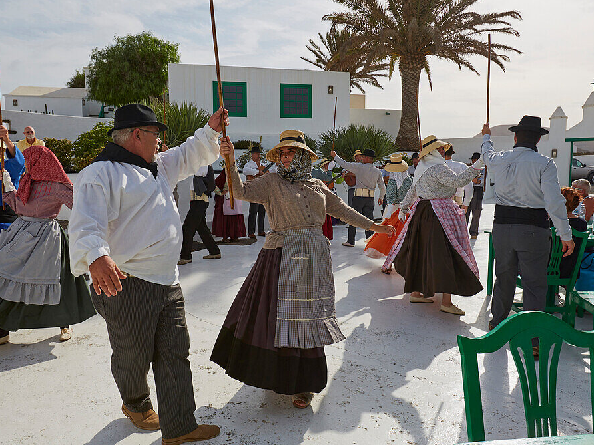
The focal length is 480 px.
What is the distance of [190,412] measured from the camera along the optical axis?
260cm

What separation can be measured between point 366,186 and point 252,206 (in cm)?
262

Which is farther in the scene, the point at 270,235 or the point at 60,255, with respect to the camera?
the point at 60,255

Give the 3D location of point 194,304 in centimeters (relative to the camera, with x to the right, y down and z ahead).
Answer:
(-114, 92, 530)

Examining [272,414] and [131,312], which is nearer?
[131,312]

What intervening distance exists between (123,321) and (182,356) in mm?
373

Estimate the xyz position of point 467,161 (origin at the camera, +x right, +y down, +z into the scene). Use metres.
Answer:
(8.35, -2.97, 23.20)

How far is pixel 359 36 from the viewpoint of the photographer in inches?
719

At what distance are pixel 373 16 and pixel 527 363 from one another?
61.2ft

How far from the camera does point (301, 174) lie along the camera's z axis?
3.20m

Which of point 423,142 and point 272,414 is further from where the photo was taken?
point 423,142

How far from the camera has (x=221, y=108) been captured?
265cm

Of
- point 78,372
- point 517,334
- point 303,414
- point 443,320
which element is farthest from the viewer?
point 443,320

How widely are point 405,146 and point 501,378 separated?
58.6 feet

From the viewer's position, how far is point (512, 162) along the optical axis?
404 centimetres

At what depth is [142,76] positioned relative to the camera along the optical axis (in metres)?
32.6

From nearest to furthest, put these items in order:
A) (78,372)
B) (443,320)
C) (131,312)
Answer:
(131,312) → (78,372) → (443,320)

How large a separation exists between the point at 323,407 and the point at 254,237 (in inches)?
284

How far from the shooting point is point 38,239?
386cm

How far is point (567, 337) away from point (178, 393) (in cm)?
189

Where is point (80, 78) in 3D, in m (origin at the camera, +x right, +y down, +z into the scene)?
(-20.20, -13.47, 44.67)

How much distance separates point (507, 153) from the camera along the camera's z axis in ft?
13.8

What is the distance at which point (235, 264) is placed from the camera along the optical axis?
7.46 meters
